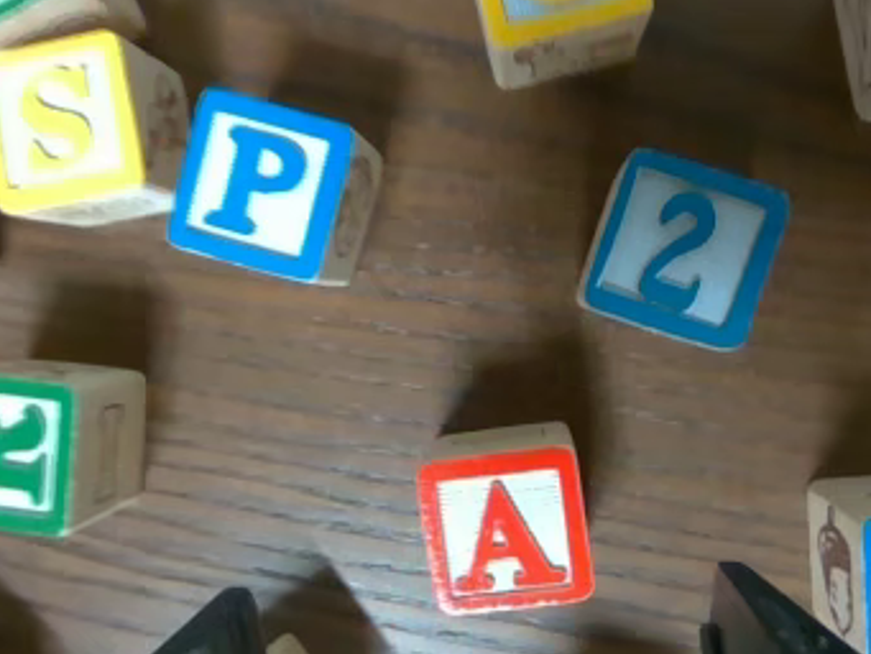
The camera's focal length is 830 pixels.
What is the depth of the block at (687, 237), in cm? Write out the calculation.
Actual size ≈ 3.0 cm
Edge pixels: (656, 333), (710, 170)
Size in the image = sqrt((710 - 656)^2 + (333 - 170)^2) = 172 px
Depth = focal length * actual size / size in the image = 830 * 3.0 / 172 = 14.5 cm
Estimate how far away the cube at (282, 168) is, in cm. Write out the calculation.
Actual size ≈ 3.0 cm
Edge pixels: (253, 270), (299, 110)
Size in the image = sqrt((299 - 253)^2 + (270 - 110)^2) = 166 px
Depth = focal length * actual size / size in the image = 830 * 3.0 / 166 = 15.0 cm
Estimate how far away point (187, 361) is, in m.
0.19
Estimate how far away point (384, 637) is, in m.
0.19
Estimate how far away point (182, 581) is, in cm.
18.9
